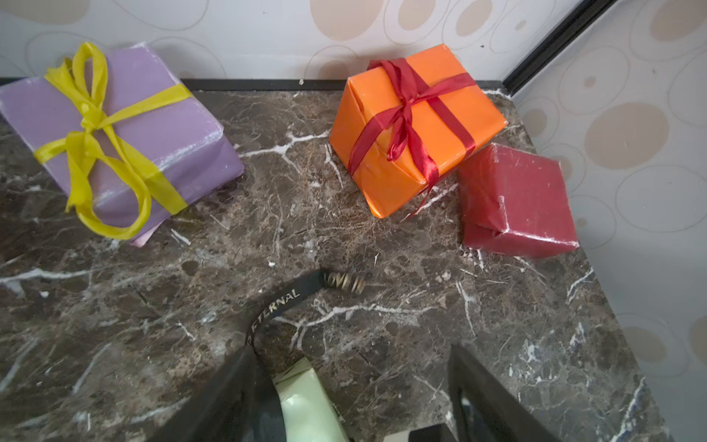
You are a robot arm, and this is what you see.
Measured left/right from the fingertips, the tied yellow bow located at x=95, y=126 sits 216 millimeters left.
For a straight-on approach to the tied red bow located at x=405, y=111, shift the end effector 60 millimeters right and 67 millimeters up.
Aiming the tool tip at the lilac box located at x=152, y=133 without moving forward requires 182 millimeters left and 52 millimeters up.
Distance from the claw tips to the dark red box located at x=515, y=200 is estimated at 337 millimeters.
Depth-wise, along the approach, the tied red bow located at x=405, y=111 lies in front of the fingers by 225 millimeters.
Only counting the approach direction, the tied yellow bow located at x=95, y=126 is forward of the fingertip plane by 158 millimeters.
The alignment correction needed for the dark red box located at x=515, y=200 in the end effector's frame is 224 millimeters right and 40 millimeters down.
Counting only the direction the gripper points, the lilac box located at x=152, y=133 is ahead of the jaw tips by 176 millimeters.
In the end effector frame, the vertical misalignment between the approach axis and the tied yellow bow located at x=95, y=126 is 60 millimeters up.
